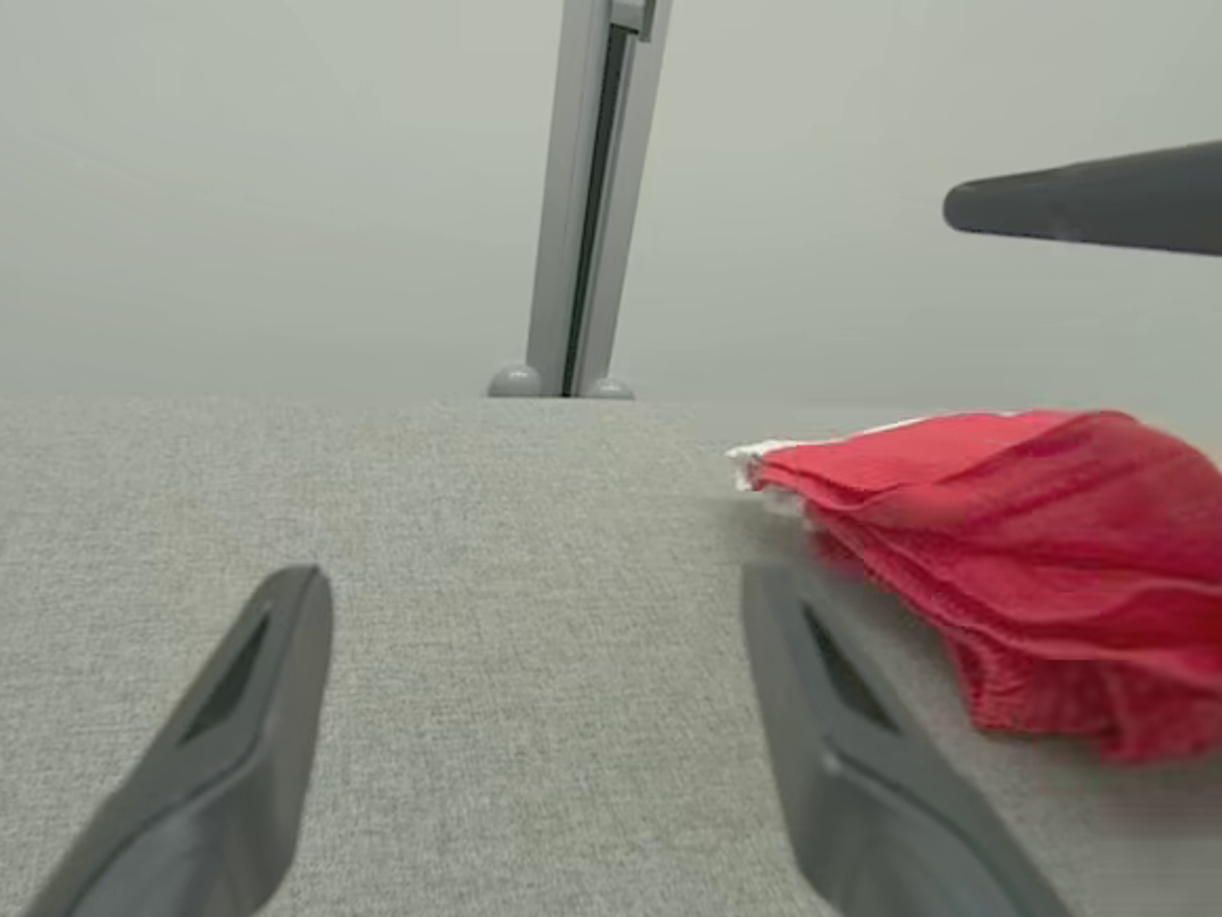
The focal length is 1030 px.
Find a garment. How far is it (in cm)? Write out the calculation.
Location: (1145, 614)
Opposite edges: (1140, 425), (1150, 758)
Span in the image = sqrt((1150 - 1140)**2 + (758 - 425)**2) = 333 px
Real span ~ 9.0 cm
Depth = focal length * real span / span in the image = 1030 * 9.0 / 333 = 27.8 cm
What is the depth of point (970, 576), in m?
0.273
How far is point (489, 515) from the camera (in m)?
0.333
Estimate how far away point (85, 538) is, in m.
0.300
